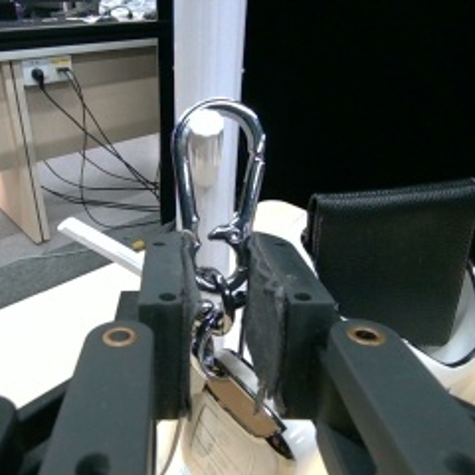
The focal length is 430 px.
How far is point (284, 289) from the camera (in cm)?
7.9
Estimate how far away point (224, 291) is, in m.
0.10
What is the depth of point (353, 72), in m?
0.88
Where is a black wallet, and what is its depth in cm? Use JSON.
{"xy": [386, 238], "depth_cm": 24.0}
